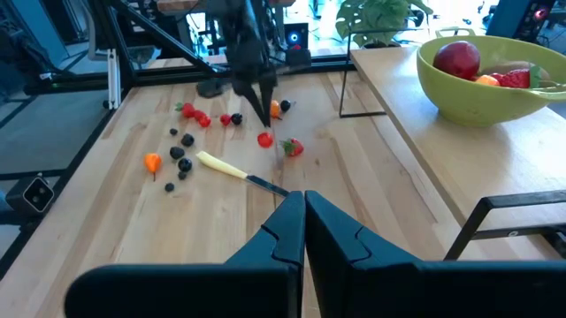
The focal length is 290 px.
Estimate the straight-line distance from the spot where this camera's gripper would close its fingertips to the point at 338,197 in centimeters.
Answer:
35.5

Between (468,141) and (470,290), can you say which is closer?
(470,290)

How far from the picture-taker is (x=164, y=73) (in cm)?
79.5

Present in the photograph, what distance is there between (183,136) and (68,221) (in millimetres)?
233

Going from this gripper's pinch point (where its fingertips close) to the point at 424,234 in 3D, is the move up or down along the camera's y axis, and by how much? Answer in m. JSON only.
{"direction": "down", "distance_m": 0.088}

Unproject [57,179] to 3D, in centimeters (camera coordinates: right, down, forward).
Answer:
(-39.4, 4.0, 50.3)

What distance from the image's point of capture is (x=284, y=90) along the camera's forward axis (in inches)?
28.57

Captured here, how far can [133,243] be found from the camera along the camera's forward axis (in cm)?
40.3

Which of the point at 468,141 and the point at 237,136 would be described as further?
the point at 237,136

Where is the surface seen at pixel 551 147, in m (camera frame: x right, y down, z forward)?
(0.287, -0.010, 0.301)

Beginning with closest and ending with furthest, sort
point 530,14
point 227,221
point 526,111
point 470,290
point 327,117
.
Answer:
point 470,290, point 526,111, point 227,221, point 327,117, point 530,14

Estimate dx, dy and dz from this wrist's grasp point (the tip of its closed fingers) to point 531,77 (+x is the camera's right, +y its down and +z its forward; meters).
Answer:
(0.221, -0.092, 0.152)

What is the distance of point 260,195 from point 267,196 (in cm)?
1.2

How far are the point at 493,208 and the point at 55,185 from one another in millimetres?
619

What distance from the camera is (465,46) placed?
0.312 metres

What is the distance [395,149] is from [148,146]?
0.482m

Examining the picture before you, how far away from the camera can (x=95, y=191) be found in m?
0.482

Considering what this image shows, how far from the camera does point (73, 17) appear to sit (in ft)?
10.700

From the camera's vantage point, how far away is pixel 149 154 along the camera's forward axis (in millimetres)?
554

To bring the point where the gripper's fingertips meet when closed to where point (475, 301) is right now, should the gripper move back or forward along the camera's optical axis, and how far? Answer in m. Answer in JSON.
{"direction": "back", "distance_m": 0.074}

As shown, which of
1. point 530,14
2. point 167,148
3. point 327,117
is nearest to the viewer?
point 167,148

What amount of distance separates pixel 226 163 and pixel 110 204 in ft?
0.647

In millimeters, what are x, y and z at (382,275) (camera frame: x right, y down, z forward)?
(17, 20, 48)

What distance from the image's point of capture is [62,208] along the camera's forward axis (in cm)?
45.4

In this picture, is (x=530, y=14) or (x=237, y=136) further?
(x=530, y=14)

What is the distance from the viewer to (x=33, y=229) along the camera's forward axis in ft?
1.393

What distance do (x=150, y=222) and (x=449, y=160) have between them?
40.5 cm
